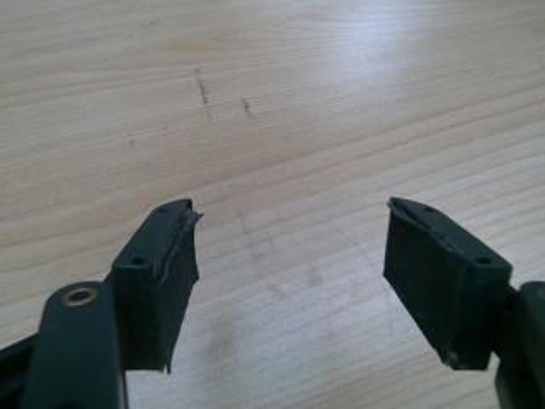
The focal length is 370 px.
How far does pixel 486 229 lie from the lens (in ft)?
0.548

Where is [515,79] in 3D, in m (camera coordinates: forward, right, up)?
(0.217, 0.138, 0.071)

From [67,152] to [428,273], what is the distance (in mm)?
175

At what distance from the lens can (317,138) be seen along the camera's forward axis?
0.190 metres

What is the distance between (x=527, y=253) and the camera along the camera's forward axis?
0.162 metres

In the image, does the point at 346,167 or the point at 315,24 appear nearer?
the point at 346,167

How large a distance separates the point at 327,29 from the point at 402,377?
0.201 meters

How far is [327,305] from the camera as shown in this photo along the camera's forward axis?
147 millimetres

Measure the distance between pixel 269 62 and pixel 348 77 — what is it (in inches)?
1.84

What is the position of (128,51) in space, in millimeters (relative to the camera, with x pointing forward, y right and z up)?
(222, -89, 94)

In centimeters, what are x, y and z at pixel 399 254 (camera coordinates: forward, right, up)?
(9.9, 3.3, -1.3)

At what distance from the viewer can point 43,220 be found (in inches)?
6.36

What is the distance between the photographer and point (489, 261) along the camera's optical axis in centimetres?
7.4

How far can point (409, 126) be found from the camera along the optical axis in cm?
19.6

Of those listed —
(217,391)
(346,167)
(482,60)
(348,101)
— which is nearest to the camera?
(217,391)

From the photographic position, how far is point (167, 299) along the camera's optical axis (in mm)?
76

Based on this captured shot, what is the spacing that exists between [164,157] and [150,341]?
12.4 cm

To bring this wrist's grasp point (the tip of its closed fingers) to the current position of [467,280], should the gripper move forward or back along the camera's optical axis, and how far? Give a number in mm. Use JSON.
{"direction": "back", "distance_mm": 40}

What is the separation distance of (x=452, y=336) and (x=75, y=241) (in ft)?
0.484

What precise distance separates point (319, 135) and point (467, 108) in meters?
0.083

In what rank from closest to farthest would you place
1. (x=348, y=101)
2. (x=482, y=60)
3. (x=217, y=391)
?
(x=217, y=391), (x=348, y=101), (x=482, y=60)

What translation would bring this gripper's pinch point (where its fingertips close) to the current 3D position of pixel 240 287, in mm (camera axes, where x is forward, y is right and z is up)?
(37, -17, -27)

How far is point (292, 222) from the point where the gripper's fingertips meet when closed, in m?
0.053

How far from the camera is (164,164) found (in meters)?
0.180

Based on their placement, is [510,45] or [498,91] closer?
[498,91]

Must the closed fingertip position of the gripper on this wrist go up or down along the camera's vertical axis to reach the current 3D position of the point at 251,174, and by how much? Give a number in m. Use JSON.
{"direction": "up", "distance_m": 0.021}

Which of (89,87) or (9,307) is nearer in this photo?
(9,307)
